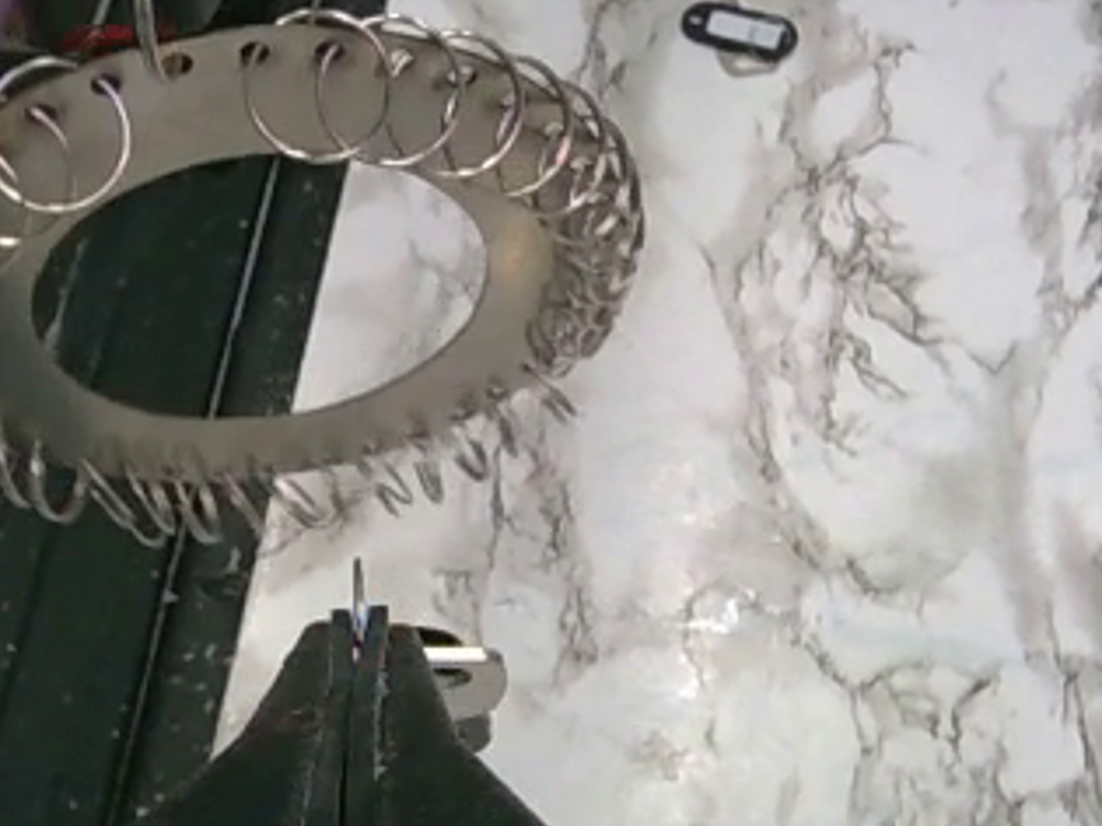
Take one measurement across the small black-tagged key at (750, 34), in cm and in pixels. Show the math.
Actual span ≈ 4.7 cm
Edge pixels: (684, 15), (791, 46)
Span in pixels = √((791 − 684)² + (46 − 15)²) = 111 px
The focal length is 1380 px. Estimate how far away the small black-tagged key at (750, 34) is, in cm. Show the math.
Depth = focal length × actual span / span in pixels = 1380 × 4.7 / 111 = 58.4 cm
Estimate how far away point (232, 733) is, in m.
0.444
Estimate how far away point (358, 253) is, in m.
0.529
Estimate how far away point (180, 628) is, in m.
0.463
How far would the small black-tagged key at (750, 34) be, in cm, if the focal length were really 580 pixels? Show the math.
Depth = focal length × actual span / span in pixels = 580 × 4.7 / 111 = 24.6 cm
